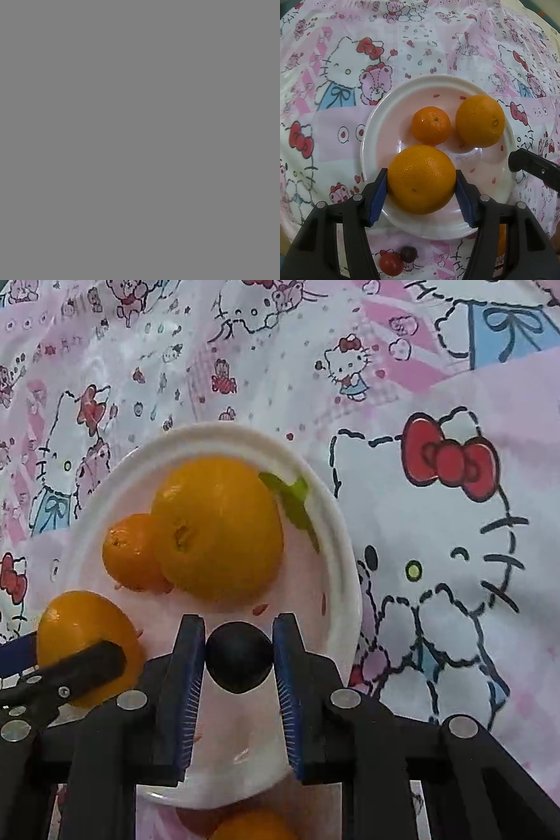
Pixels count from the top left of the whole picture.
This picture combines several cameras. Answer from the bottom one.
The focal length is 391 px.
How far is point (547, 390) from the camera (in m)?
0.110
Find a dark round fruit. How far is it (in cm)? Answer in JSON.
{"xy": [238, 656], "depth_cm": 11.1}
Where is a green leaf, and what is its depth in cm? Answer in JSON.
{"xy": [292, 500], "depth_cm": 17.3}
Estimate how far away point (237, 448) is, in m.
0.191
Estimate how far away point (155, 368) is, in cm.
25.0
